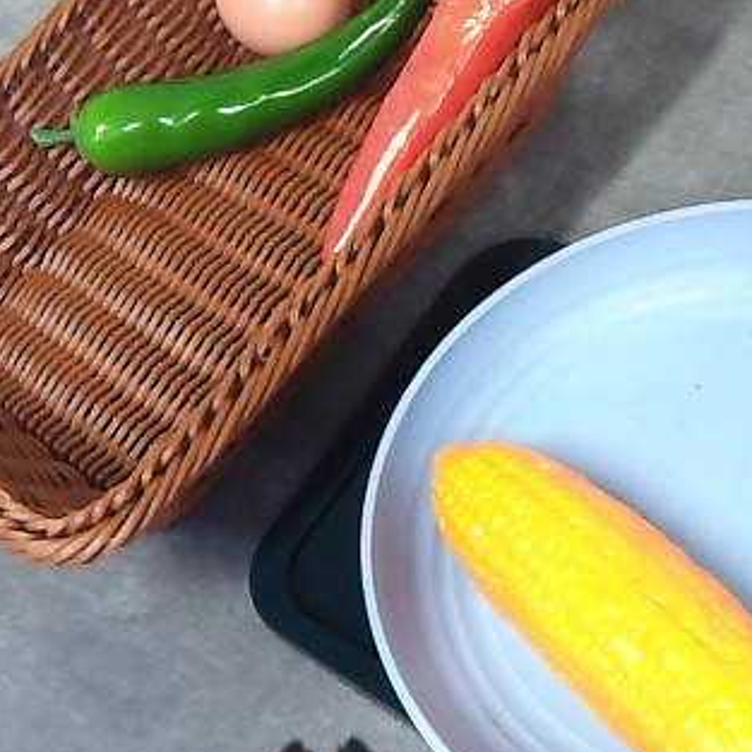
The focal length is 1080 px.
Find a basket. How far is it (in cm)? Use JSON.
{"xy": [15, 349], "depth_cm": 41.0}
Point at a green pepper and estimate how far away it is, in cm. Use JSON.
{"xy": [241, 97], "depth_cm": 40.2}
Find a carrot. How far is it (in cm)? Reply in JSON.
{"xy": [457, 73], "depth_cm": 34.8}
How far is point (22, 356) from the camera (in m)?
0.405
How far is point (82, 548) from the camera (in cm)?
29.9
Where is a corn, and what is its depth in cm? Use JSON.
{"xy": [649, 637], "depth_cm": 25.6}
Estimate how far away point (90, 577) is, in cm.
37.0
